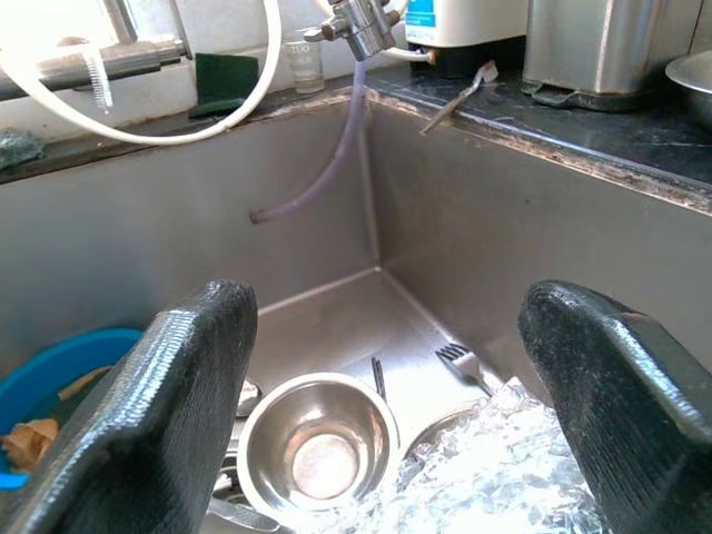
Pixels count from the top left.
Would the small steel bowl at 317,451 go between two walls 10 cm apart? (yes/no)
no
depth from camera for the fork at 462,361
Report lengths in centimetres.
43.1 cm
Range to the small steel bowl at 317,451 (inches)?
15.2 in
